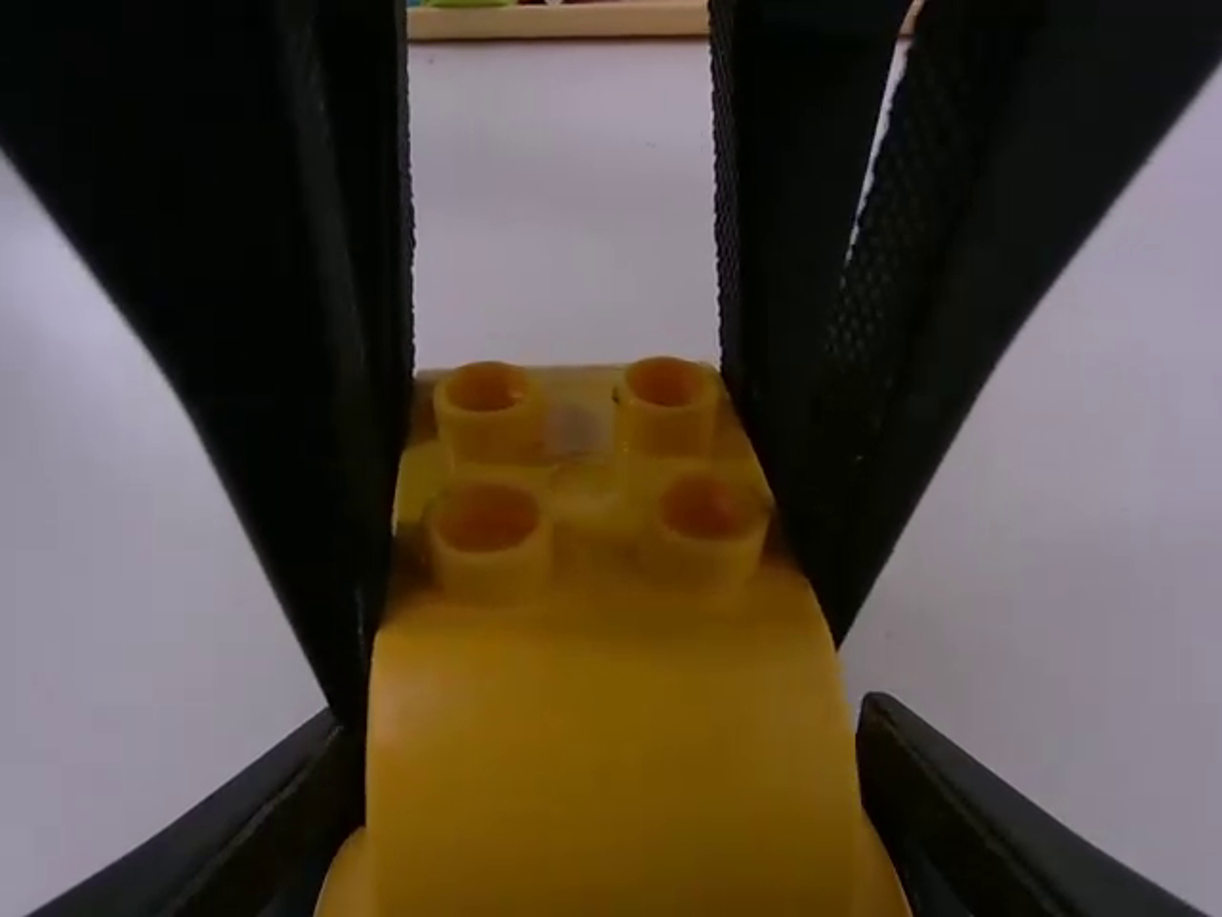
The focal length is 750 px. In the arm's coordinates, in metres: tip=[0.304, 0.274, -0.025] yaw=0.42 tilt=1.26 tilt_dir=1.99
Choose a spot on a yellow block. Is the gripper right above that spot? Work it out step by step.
Yellow block: at (613, 726)
Where the gripper would land: (618, 742)
Gap right in the image ~ -0.001 m
Gap up in the image ~ -0.019 m (as if seen from straight overhead; perspective puts the point's pixel above the landing spot)
Image right, in the arm's axes = (cos(yaw), sin(yaw)) = (cos(0.42), sin(0.42)) = (0.913, 0.408)
Image up, in the arm's axes = (-sin(yaw), cos(yaw)) = (-0.408, 0.913)
Move = gap right * image right + gap up * image up = -0.001 * (0.913, 0.408) + (-0.019) * (-0.408, 0.913) = (0.007, -0.018) m
New position = tip + move = (0.304, 0.274) + (0.007, -0.018) = (0.311, 0.256) m
Distance to move = sqrt(0.007**2 + (-0.018)**2) = 0.019 m
Lined up (within 0.02 m)? 0.019 < 0.02, so yes
